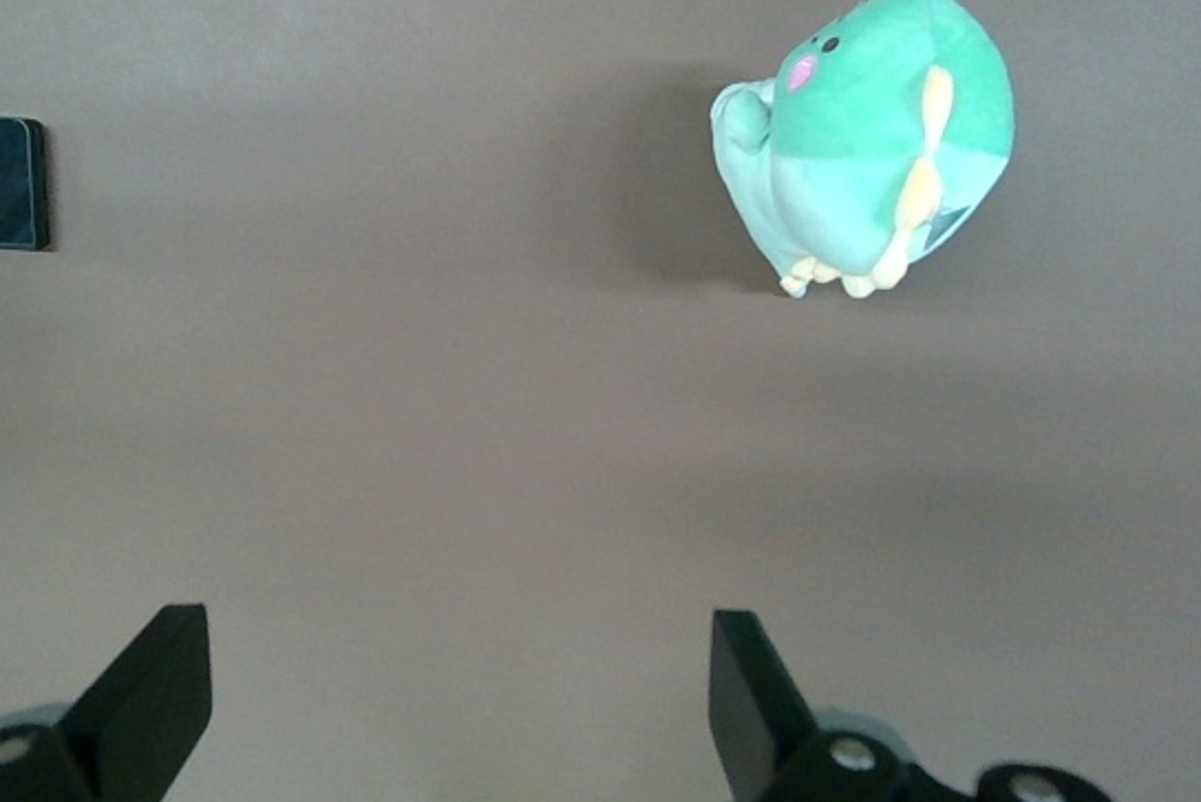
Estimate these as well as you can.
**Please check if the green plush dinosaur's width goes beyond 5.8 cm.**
Yep.

